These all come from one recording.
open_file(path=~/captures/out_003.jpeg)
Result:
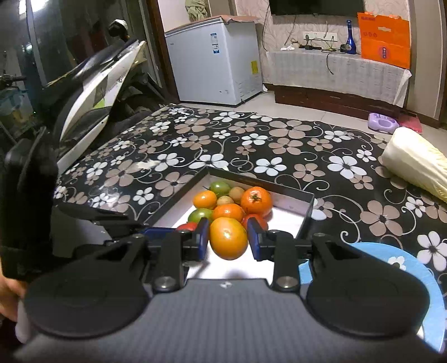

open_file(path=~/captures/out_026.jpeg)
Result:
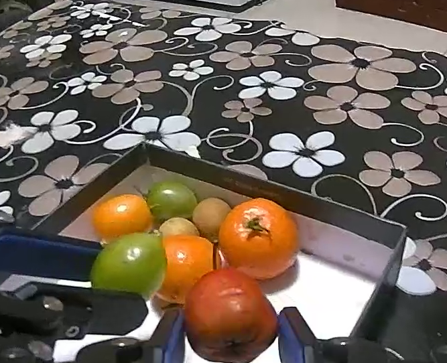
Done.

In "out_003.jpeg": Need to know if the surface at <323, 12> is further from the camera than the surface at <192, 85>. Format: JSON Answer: {"estimate": false}
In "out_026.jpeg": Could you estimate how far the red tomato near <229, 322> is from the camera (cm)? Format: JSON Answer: {"estimate_cm": 13.7}
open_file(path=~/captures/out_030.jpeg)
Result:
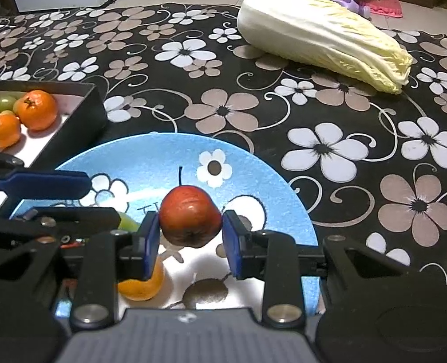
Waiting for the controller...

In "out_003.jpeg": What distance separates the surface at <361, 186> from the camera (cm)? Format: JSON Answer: {"estimate_cm": 28.7}
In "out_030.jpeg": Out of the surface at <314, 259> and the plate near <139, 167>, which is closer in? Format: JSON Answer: {"estimate": "surface at <314, 259>"}
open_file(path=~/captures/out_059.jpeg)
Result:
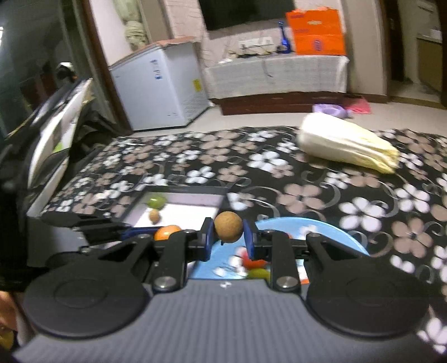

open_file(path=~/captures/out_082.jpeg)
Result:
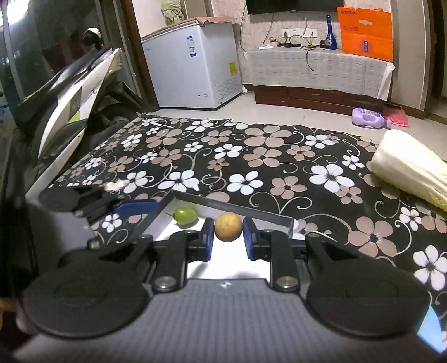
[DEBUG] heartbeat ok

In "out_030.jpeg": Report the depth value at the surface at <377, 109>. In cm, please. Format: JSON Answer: {"estimate_cm": 29.8}
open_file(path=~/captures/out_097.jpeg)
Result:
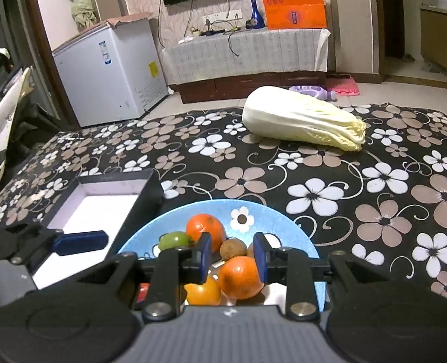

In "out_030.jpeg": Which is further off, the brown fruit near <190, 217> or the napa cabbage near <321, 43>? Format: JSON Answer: {"estimate": "napa cabbage"}
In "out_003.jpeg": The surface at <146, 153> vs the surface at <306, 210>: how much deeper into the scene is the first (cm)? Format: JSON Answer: {"estimate_cm": 23.0}
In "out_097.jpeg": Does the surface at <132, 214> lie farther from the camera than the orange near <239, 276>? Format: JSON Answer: {"estimate": true}
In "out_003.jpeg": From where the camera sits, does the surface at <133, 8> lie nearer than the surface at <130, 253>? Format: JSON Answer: {"estimate": false}
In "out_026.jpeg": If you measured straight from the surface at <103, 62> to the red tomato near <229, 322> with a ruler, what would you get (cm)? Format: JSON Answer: {"estimate_cm": 44.0}
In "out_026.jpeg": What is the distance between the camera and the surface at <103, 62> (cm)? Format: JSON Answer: {"estimate_cm": 52.0}
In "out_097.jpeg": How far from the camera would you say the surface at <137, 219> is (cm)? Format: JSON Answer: {"estimate_cm": 28.1}
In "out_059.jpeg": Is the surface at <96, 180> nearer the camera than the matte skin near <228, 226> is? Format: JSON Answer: {"estimate": false}
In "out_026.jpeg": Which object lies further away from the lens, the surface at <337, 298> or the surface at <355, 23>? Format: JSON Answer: {"estimate": "surface at <355, 23>"}
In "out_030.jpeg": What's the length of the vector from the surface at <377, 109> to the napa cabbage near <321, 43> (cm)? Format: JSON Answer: {"estimate_cm": 8.8}
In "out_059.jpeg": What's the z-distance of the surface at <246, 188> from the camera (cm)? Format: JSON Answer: {"estimate_cm": 36.5}
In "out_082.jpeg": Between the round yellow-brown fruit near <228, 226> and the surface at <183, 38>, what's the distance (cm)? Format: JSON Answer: {"estimate_cm": 184.2}
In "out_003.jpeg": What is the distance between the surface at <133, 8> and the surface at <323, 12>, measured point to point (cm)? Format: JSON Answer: {"estimate_cm": 199.8}
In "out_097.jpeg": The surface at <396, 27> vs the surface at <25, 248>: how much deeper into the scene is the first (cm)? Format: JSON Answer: {"estimate_cm": 187.2}
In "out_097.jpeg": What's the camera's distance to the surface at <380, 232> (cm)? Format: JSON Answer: {"estimate_cm": 22.5}
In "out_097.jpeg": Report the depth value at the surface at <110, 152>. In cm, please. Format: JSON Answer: {"estimate_cm": 51.5}
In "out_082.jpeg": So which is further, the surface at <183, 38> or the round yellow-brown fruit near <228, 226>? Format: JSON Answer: {"estimate": "surface at <183, 38>"}
